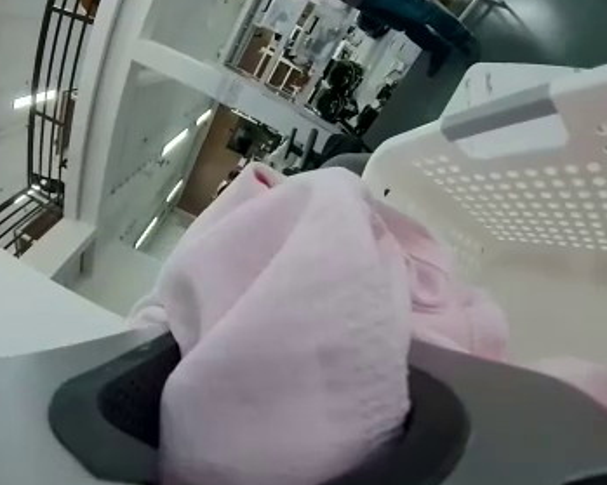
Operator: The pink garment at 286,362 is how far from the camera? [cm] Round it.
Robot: 8 cm
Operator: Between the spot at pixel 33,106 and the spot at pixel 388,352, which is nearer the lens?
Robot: The spot at pixel 388,352
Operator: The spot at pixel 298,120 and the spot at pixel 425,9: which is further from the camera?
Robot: The spot at pixel 298,120
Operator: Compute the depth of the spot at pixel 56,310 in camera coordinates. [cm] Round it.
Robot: 98 cm
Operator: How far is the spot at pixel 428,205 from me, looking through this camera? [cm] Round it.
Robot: 29 cm
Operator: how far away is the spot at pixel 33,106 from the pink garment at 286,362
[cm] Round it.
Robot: 418 cm
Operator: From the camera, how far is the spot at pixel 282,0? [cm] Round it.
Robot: 172 cm
